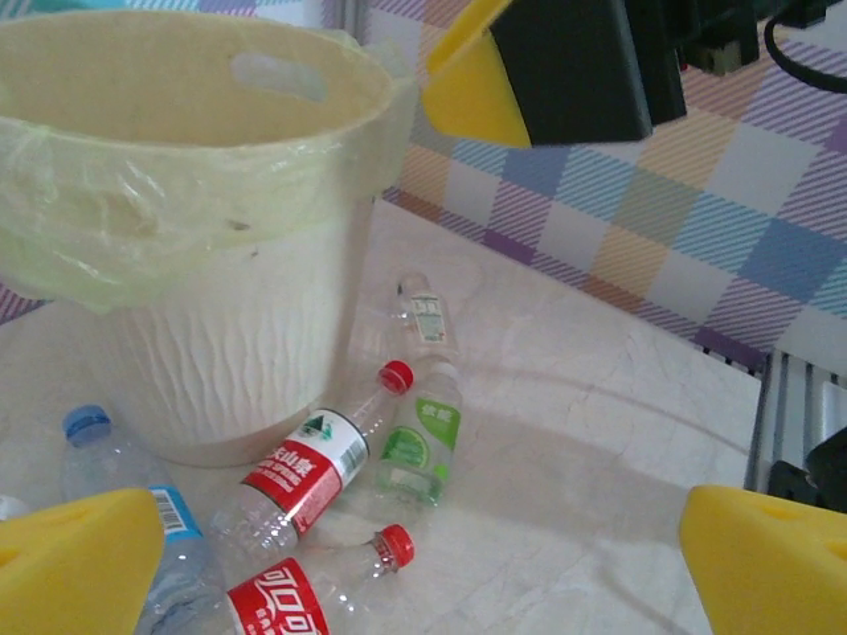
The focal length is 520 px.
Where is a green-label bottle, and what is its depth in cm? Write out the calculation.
Pixel: (421, 443)
Opposite edges: (396, 418), (455, 438)
Size in pixels = sqrt((455 - 396)^2 + (438 - 418)^2) = 62 px
Real size ≈ 5.4 cm
Depth = focal length * real size / size in pixels = 520 * 5.4 / 62 = 45.3 cm
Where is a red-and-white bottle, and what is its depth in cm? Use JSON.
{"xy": [311, 458], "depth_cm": 39.9}
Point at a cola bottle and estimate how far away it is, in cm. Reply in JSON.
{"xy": [283, 597], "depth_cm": 32.2}
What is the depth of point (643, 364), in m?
0.63
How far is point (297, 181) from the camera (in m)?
0.28
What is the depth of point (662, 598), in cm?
41.9
